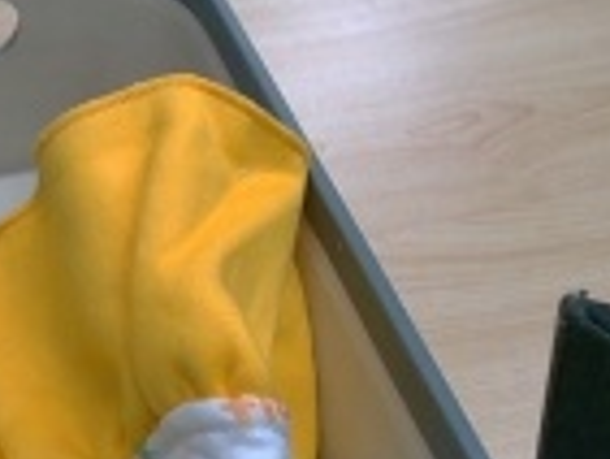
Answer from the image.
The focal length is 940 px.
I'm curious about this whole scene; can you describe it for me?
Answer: A grey-rimmed container fills much of the left side, with crumpled yellow fabric inside and a whitish piece with orange marks at the bottom. To the right is a pale surface with a wood-grain pattern. A dark object pokes in at the lower right edge, and the image is rather blurry.
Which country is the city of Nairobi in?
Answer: Nairobi is in Kenya.
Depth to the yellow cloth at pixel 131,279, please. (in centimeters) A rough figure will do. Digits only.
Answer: 19
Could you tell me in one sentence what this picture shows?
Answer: A piece of yellow fabric with a pale bit of material beside it sits in a grey-rimmed container on a light wood-grain surface.
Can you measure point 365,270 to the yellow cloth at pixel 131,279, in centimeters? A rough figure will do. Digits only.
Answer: 6
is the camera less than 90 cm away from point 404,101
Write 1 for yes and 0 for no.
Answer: 1
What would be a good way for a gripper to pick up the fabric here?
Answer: Pinch a raised fold and lift gently.
